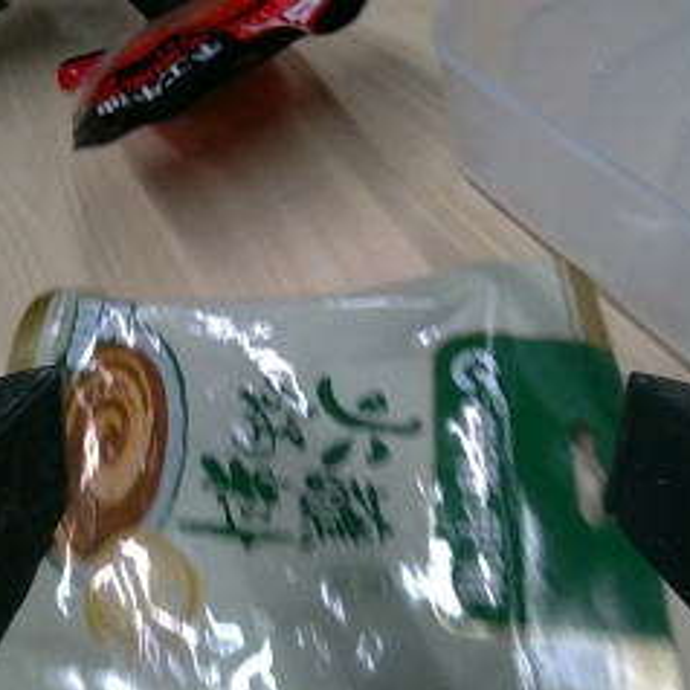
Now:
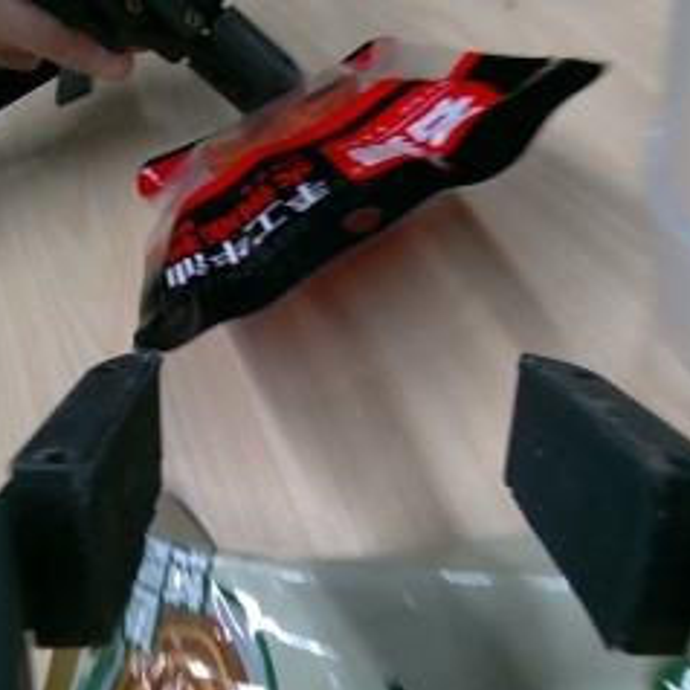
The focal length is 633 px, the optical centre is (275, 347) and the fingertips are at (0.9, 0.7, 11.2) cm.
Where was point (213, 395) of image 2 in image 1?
[128, 230]
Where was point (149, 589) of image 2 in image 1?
[86, 332]
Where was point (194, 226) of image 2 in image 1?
[117, 81]
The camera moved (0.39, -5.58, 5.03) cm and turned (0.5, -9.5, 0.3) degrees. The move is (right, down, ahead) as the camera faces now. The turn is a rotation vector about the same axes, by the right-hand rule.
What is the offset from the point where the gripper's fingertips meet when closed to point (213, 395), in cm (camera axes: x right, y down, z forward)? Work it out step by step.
Same point in image 1: (128, 230)
Lens distortion: small
With the camera's turn undone = (128, 230) rotated by (-0.5, 9.5, -0.3) degrees = (235, 239)
Parallax in y = 239 - 395 = -156 px
Pixels from centre = 239 - 347 = -108 px
Depth = (focal length * move down - pixels from centre * move ahead) / parallax = (633 * (-5.58) - (-108) * 5.03) / (-156) = (-3532.14 - (-543.24)) / (-156) = -2988.9 / (-156) = 19.2 cm
Right of the camera = (x - centre x) * depth / focal length = (213 - 275) * 19.2 / 633 = -1.9 cm
Down from the camera = (y - centre y) * depth / focal length = (395 - 347) * 19.2 / 633 = 1.5 cm
Offset = (right, down, depth) - fingertips = (-1.9, 1.5, 19.2) - (0.9, 0.7, 11.2) = (-2.8, 0.8, 8.0) cm
Between the fingers? no
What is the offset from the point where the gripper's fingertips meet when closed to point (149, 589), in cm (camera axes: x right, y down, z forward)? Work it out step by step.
Same point in image 1: (86, 332)
Lens distortion: small
With the camera's turn undone = (86, 332) rotated by (-0.5, 9.5, -0.3) degrees = (196, 339)
Parallax in y = 339 - 589 = -250 px
Pixels from centre = 339 - 347 = -8 px
Depth = (focal length * move down - pixels from centre * move ahead) / parallax = (633 * (-5.58) - (-8) * 5.03) / (-250) = (-3532.14 - (-40.24)) / (-250) = -3491.9 / (-250) = 14.0 cm
Right of the camera = (x - centre x) * depth / focal length = (149 - 275) * 14.0 / 633 = -2.8 cm
Down from the camera = (y - centre y) * depth / focal length = (589 - 347) * 14.0 / 633 = 5.4 cm
Offset = (right, down, depth) - fingertips = (-2.8, 5.4, 14.0) - (0.9, 0.7, 11.2) = (-3.7, 4.7, 2.8) cm
Between the fingers? no
